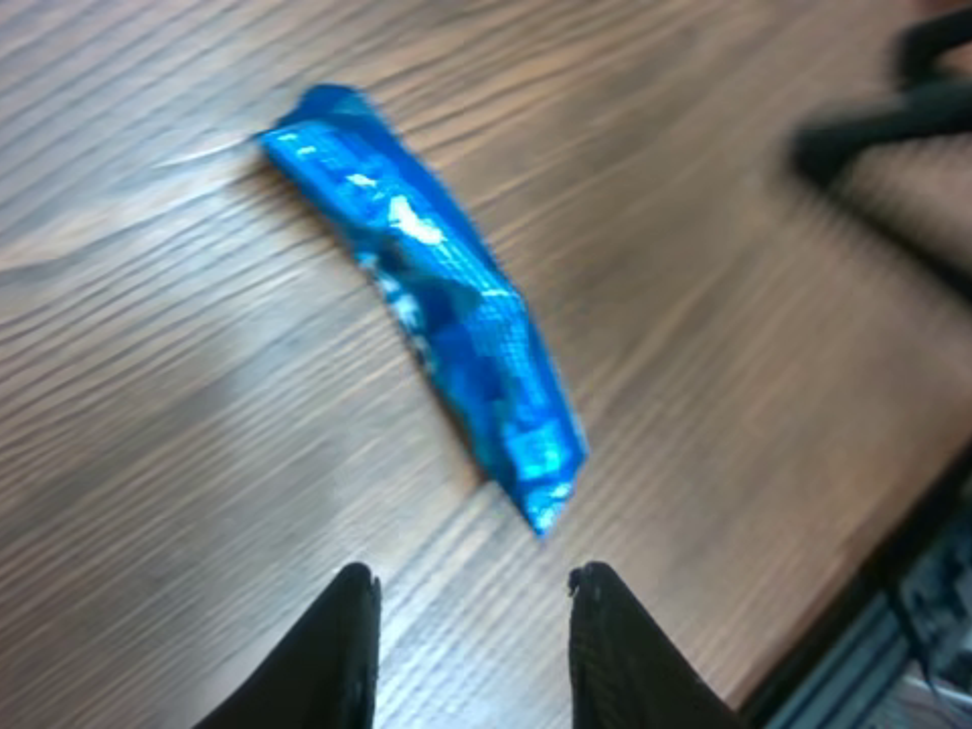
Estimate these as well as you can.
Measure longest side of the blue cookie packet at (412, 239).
In real life, the blue cookie packet at (412, 239) is about 18.1 centimetres long.
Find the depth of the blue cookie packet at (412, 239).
Measured from the camera, the blue cookie packet at (412, 239) is 22.9 centimetres away.
